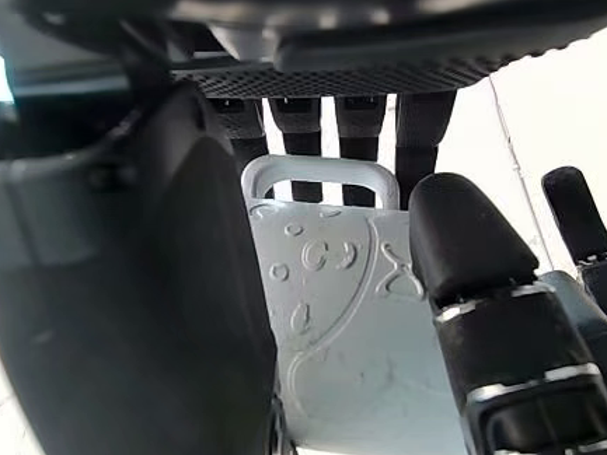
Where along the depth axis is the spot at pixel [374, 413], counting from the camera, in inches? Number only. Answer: 3.9
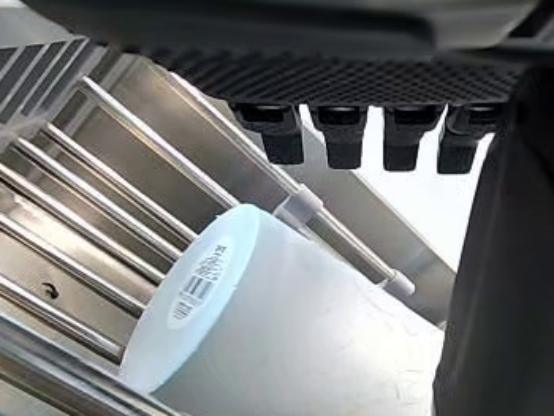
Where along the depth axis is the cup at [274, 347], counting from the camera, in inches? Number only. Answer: 5.3
